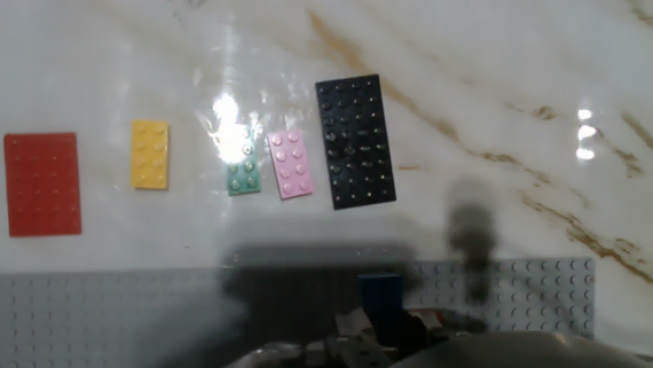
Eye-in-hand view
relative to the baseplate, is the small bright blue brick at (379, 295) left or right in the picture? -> Right
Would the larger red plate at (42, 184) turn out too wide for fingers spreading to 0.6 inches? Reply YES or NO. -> YES
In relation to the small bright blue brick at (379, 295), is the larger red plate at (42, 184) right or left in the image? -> Left
